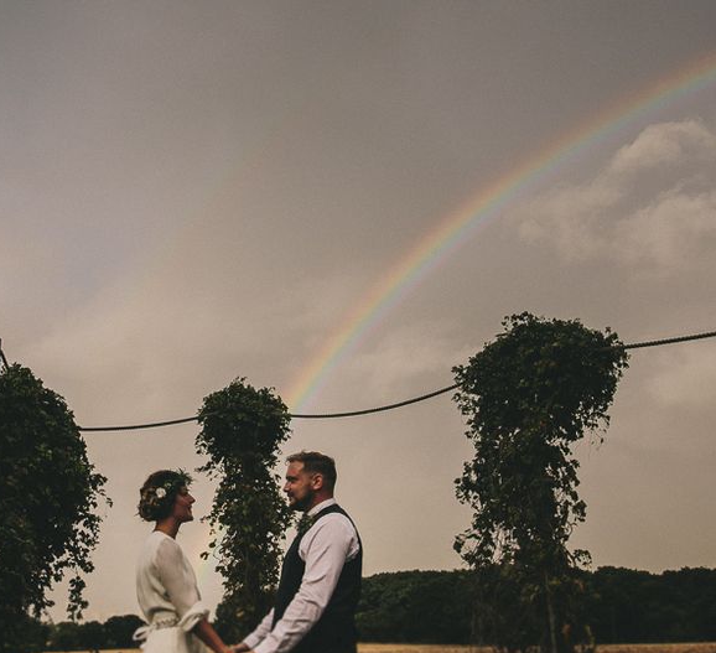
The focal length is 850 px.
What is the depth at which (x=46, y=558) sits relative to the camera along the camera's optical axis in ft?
53.3

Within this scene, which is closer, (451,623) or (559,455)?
(559,455)

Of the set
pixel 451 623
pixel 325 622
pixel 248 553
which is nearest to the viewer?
pixel 325 622

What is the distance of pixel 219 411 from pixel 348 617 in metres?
13.2

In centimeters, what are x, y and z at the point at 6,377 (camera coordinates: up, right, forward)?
(-89, -606, 1440)

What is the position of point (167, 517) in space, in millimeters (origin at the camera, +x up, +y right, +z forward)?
(-1278, -1273, 5649)

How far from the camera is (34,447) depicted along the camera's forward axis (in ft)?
47.6

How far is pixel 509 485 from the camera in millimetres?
11442

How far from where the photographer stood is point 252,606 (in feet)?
55.2

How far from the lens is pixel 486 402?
12.3 m

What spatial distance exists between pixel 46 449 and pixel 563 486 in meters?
8.84

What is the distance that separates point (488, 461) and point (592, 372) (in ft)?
6.20

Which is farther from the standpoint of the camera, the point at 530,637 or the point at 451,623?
the point at 451,623

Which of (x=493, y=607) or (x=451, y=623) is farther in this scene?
(x=451, y=623)

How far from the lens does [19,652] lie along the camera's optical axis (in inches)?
501

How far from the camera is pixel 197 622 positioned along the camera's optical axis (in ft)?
17.1

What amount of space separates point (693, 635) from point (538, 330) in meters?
47.3

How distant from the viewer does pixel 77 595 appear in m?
16.8

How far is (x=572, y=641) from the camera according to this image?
1029cm

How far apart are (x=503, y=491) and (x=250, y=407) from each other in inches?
301

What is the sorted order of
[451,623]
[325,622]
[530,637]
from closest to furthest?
[325,622] → [530,637] → [451,623]

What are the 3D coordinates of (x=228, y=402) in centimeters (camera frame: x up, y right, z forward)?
(-162, -276, 1796)

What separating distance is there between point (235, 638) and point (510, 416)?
8.34m
